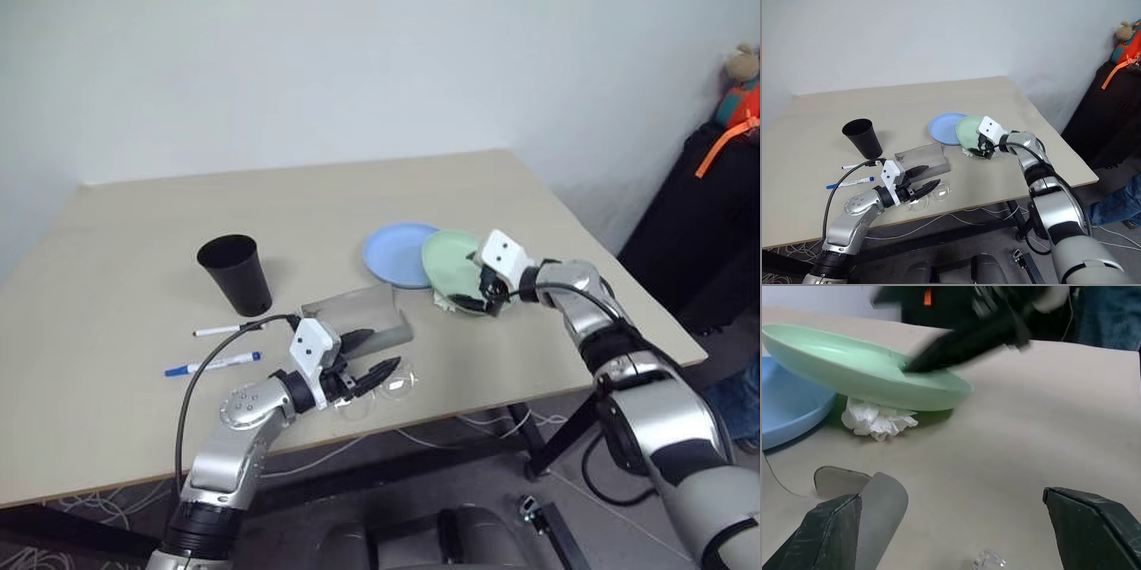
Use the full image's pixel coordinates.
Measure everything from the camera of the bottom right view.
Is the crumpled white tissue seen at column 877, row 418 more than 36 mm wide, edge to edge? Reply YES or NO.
NO
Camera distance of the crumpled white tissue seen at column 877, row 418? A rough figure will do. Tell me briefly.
About 269 mm.
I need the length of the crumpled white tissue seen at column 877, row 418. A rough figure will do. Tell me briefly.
52 mm, roughly.
